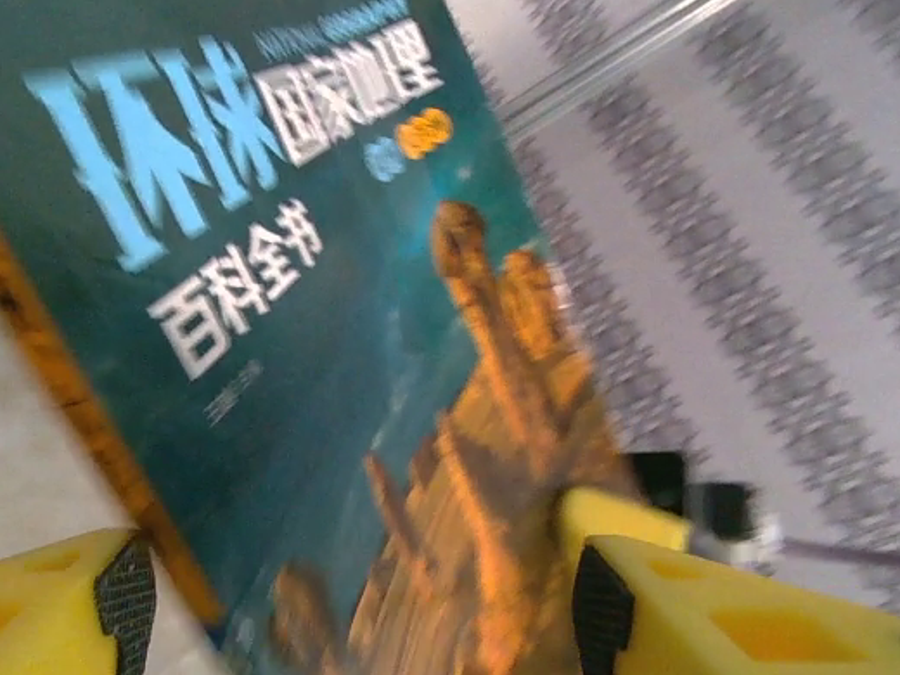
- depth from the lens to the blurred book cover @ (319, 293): 0.125 m
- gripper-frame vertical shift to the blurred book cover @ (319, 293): Up by 0.021 m
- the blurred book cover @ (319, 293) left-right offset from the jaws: Left by 0.008 m
